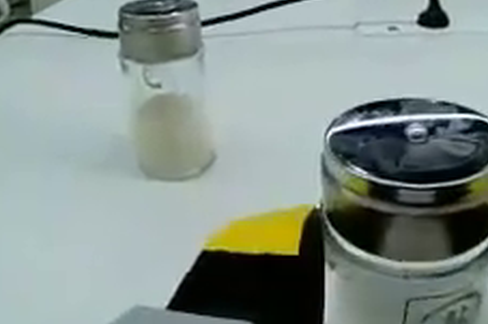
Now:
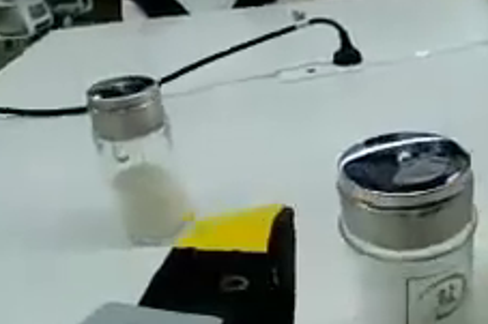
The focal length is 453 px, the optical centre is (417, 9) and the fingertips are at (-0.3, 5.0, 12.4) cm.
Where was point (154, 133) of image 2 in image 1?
[187, 60]
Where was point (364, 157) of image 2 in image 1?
[361, 129]
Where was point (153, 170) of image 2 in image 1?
[183, 100]
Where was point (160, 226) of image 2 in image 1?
[178, 163]
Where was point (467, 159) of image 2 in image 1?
out of view
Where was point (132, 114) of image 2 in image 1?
[164, 35]
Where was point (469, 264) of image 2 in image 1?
[484, 282]
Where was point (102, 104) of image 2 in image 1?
[133, 21]
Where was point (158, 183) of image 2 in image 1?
[185, 114]
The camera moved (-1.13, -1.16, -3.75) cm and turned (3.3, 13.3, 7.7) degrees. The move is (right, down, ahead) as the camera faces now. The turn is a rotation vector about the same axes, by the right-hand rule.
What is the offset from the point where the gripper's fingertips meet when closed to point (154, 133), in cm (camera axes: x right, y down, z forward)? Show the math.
Same point in image 1: (187, 60)
Lens distortion: too large to triangulate
Depth by eye ≈ 19.8 cm
Right of the camera ≈ -13.5 cm
Down from the camera ≈ 6.4 cm
Offset = (right, down, depth) − fingertips = (-13.5, 6.4, 19.8) − (-0.3, 5.0, 12.4) = (-13.2, 1.4, 7.4) cm
Would the fingertips close on that exact spot? no
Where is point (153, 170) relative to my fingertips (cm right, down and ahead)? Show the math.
Same point in image 1: (183, 100)
Lens distortion: too large to triangulate
Depth by eye ≈ 19.6 cm
Right of the camera ≈ -13.7 cm
Down from the camera ≈ 8.4 cm
Offset = (right, down, depth) − fingertips = (-13.7, 8.4, 19.6) − (-0.3, 5.0, 12.4) = (-13.4, 3.4, 7.2) cm
Would the fingertips close on that exact spot? no
